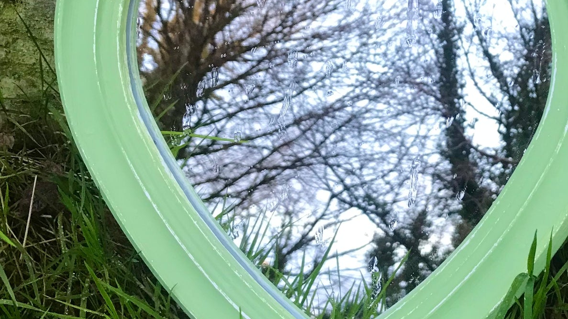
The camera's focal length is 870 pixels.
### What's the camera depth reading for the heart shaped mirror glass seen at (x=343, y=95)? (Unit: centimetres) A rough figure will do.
In camera coordinates, the heart shaped mirror glass seen at (x=343, y=95) has a depth of 56 centimeters.

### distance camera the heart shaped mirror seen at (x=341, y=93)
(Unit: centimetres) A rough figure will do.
In camera coordinates, the heart shaped mirror seen at (x=341, y=93) has a depth of 56 centimeters.

